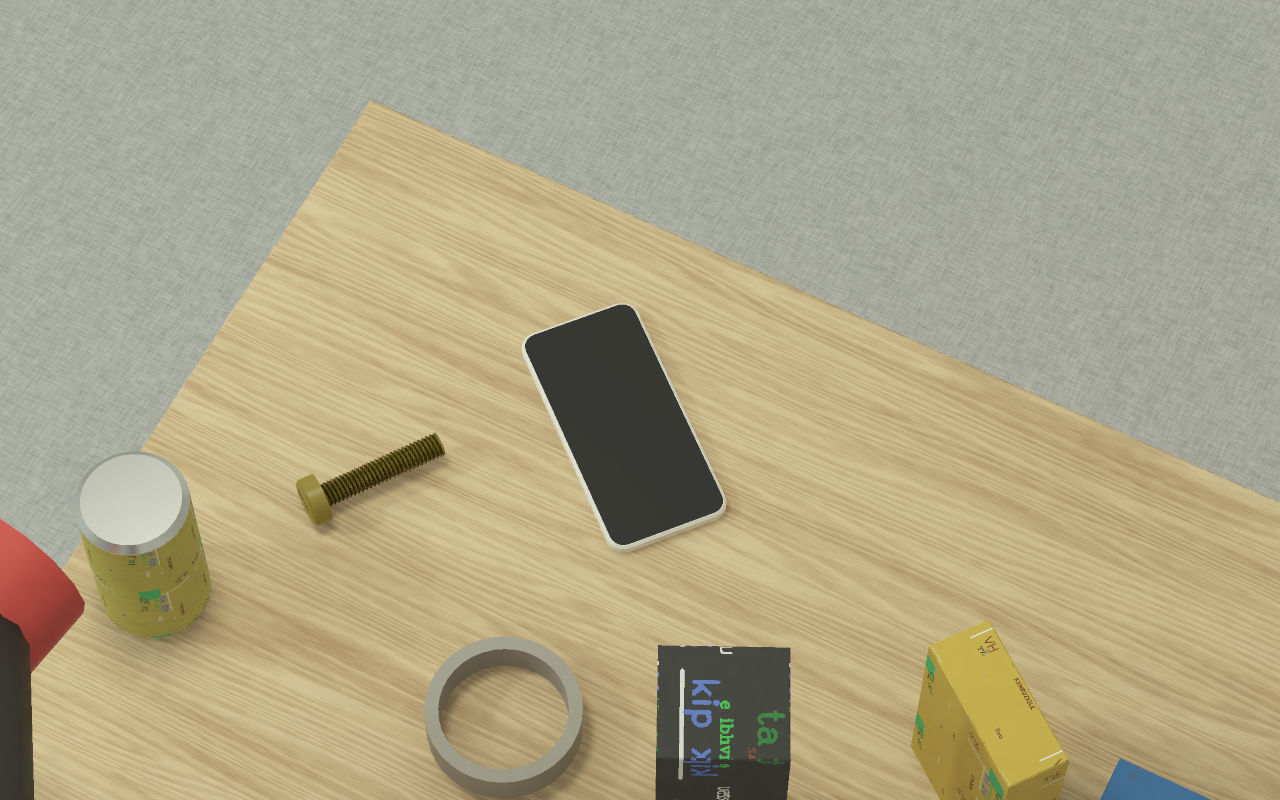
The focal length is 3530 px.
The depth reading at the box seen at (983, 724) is 6 ft.
